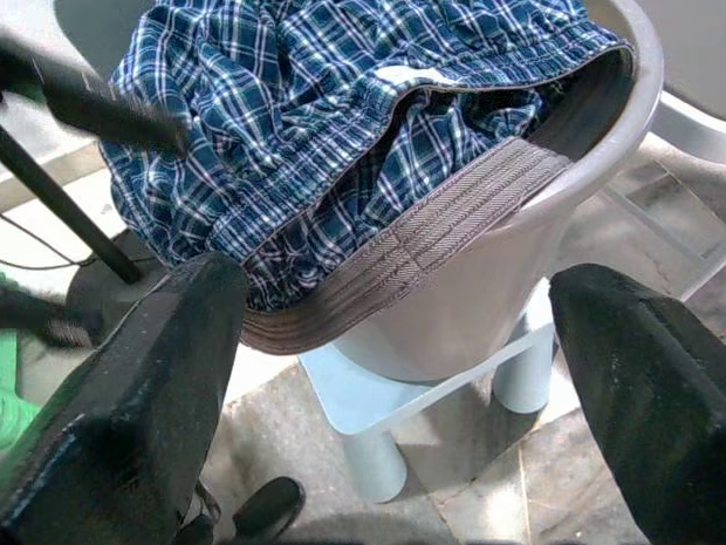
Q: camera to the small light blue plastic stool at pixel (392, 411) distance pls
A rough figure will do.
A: 480 mm
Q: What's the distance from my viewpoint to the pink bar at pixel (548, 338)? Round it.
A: pink bar not found
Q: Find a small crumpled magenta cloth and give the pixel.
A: not found
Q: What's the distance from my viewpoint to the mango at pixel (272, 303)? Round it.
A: mango not visible
